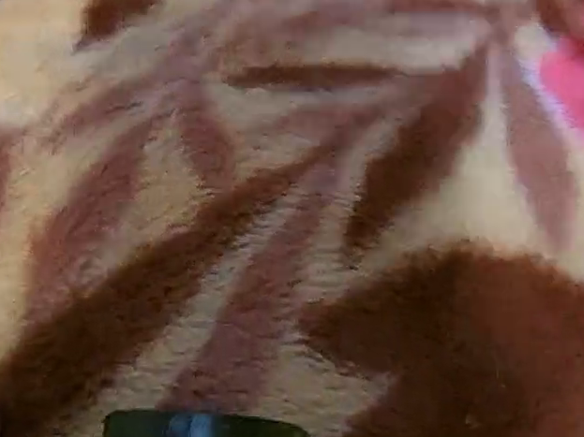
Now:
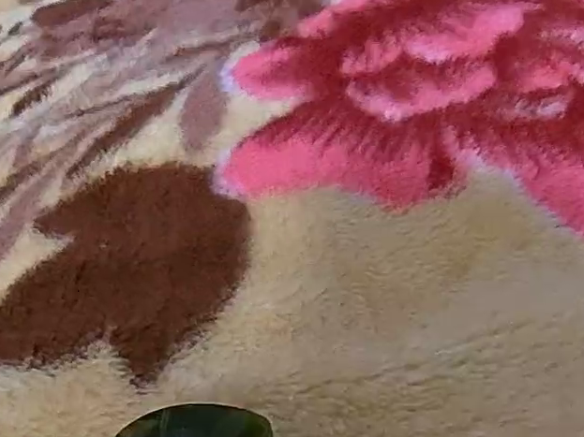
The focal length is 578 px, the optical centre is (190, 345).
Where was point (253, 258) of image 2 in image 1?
out of view
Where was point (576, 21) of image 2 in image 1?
out of view
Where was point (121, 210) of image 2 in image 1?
[476, 342]
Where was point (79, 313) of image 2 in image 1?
out of view
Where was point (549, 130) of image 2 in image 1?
out of view
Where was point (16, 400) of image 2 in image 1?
out of view
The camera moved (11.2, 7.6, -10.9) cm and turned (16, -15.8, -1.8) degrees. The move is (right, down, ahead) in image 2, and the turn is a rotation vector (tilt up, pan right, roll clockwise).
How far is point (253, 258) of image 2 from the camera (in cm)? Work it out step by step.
Match in image 1: out of view, so can't triangulate
Estimated depth: about 16.0 cm
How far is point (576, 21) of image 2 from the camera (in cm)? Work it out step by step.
Match in image 1: out of view, so can't triangulate
Estimated depth: about 16.1 cm
